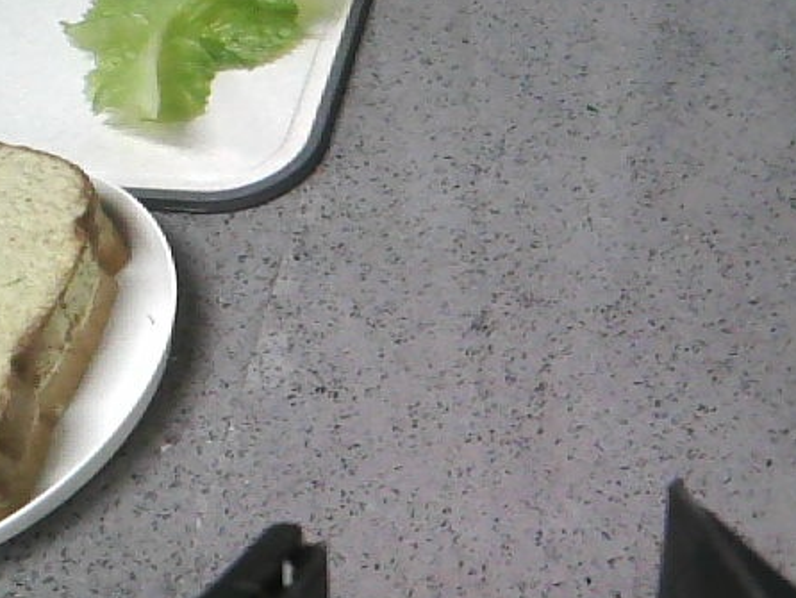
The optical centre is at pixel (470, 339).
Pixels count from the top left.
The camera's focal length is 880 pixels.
Measured from the gripper fingertips, where does the bread sit? Use cm and the camera axes x right, y up, z backward, and give x, y, z. -> [-16.3, 6.4, -19.4]
In the camera's frame, with x right, y up, z backward, what is the (x, y, z) position of the green leaf in cm? -> [-12.7, 15.6, -42.2]
